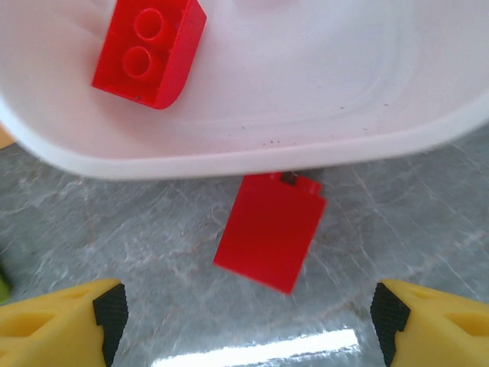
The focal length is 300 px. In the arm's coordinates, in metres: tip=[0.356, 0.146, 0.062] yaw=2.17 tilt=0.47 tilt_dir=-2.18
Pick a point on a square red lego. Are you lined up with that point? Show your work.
Square red lego: at (277, 210)
Where the gripper would land: (257, 274)
Offset right in the image ~ 0.007 m
Offset up in the image ~ 0.024 m
Image right, in the arm's axes = (cos(yaw), sin(yaw)) = (cos(2.17), sin(2.17)) = (-0.564, 0.826)
Image up, in the arm's axes = (-sin(yaw), cos(yaw)) = (-0.826, -0.564)
Move = offset right * image right + offset up * image up = 0.007 * (-0.564, 0.826) + 0.024 * (-0.826, -0.564) = (-0.024, -0.008) m
New position = tip + move = (0.356, 0.146) + (-0.024, -0.008) = (0.332, 0.138) m
Distance to move = sqrt((-0.024)**2 + (-0.008)**2) = 0.025 m
Lined up (within 0.02 m)? 0.025 >= 0.02, so no
